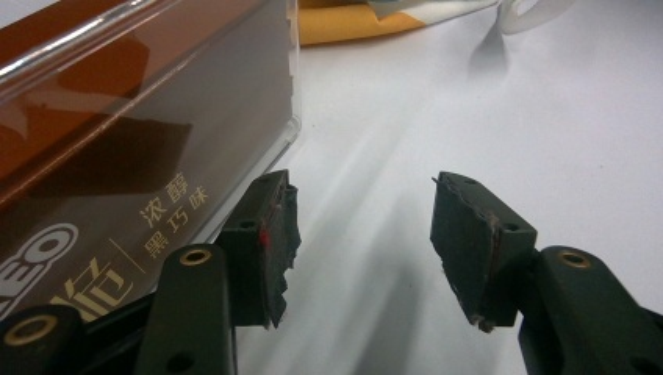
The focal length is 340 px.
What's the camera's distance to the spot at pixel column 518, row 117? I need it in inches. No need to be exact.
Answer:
Approx. 7 in
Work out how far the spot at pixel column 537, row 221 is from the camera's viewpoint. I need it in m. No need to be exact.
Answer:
Approx. 0.13 m
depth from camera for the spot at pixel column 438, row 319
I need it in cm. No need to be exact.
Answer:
Approx. 11 cm
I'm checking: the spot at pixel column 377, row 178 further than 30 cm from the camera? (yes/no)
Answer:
No
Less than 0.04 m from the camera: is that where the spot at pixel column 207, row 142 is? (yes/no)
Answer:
No
